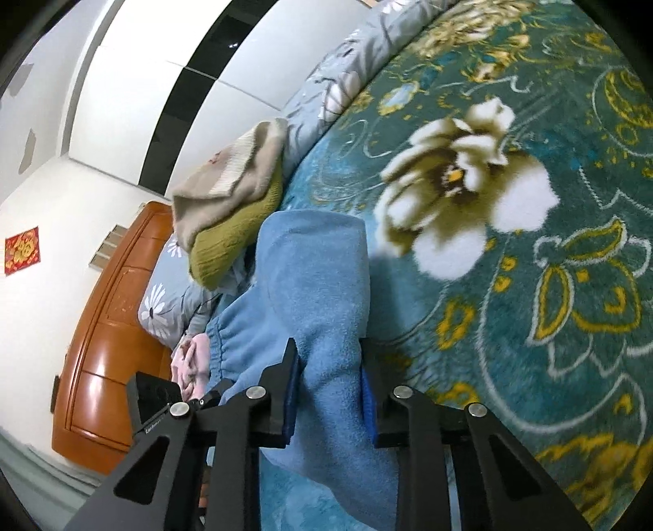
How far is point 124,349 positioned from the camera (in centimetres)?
84.5

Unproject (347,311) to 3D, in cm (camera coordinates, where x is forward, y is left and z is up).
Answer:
(12.1, -1.1, -1.4)

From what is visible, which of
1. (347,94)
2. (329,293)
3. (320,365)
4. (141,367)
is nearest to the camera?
(320,365)

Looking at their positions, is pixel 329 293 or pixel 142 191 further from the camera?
pixel 142 191

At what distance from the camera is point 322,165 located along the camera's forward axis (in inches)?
15.46

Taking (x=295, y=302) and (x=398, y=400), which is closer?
(x=398, y=400)

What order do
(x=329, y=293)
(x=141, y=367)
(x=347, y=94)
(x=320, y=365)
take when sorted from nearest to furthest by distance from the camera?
(x=320, y=365) < (x=329, y=293) < (x=347, y=94) < (x=141, y=367)

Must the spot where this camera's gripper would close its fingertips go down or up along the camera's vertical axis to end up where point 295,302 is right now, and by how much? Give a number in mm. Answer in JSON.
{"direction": "up", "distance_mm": 26}

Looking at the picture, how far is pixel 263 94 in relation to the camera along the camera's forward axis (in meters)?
1.331

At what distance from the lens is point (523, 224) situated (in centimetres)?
10.1

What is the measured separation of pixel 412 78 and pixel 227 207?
0.438 metres

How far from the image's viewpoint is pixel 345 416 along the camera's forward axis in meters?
0.091

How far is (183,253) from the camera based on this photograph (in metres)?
1.015

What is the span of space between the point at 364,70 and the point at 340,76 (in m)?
0.048

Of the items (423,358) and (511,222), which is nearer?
(511,222)

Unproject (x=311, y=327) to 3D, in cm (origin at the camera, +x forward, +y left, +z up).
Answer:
(11.6, 0.7, -2.2)

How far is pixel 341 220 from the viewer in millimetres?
158

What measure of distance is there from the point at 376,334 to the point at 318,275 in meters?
0.068

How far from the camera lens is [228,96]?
50.55 inches

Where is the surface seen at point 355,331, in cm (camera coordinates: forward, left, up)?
(11.4, -1.4, -2.3)

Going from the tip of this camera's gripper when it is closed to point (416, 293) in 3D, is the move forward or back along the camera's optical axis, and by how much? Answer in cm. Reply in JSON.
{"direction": "forward", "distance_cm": 2.6}

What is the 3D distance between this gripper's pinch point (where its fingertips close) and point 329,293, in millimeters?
31

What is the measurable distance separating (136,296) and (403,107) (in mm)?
1365

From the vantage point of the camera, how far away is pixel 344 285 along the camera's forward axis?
13.0 cm

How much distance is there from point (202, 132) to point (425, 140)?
1.860 metres

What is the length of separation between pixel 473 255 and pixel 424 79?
26.0 cm

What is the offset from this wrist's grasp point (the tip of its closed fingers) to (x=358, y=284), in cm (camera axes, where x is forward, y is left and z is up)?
(0.2, -1.6, 3.5)
